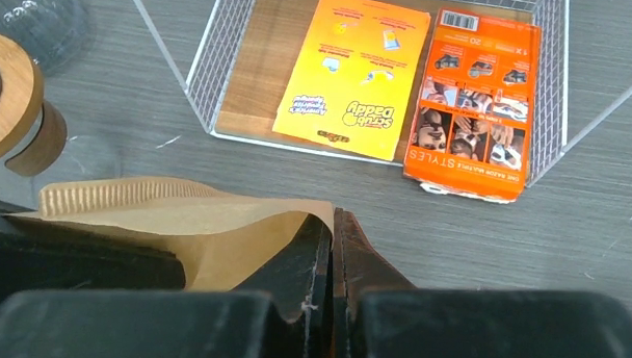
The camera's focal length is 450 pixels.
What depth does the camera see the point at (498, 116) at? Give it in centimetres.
approximately 38.4 cm

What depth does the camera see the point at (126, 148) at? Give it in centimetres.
approximately 43.4 cm

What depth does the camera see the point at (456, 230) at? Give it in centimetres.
approximately 38.8 cm

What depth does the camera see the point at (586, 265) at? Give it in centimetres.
approximately 37.1 cm

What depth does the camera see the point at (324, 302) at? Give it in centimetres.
approximately 8.0 cm

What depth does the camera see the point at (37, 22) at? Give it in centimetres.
approximately 42.5 cm

